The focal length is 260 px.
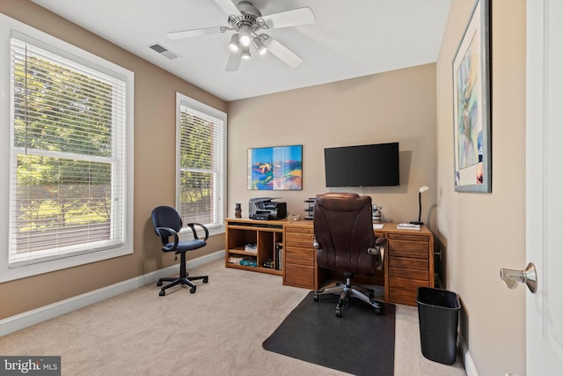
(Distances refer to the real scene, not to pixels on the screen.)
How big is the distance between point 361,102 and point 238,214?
8.06 feet

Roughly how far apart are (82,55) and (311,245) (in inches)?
123

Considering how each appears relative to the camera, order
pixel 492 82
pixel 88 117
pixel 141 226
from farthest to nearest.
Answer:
pixel 141 226 > pixel 88 117 > pixel 492 82

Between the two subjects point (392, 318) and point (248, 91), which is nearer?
point (392, 318)

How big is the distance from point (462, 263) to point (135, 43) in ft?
12.3

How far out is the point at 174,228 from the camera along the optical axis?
3.31m

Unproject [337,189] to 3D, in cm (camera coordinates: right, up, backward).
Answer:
(81, -3, -373)

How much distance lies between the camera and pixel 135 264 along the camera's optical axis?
3.06 metres

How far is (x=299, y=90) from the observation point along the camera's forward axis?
13.0 feet

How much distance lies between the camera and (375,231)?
8.95 ft

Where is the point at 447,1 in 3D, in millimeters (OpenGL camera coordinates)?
(1381, 1553, -2141)

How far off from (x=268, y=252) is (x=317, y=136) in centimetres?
187

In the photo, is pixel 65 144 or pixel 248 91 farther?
pixel 248 91

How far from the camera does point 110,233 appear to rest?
9.45ft

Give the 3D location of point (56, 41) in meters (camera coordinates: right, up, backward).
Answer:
(-2.07, 1.34, -2.36)

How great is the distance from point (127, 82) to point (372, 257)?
10.8ft

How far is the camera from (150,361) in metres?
1.75

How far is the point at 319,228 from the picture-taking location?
248 centimetres

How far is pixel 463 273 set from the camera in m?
1.83

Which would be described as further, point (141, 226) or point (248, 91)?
point (248, 91)

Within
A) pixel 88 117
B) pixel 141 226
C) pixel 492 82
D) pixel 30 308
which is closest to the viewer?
pixel 492 82

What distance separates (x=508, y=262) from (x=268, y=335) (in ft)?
5.55

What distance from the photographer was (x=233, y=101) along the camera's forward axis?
15.0ft
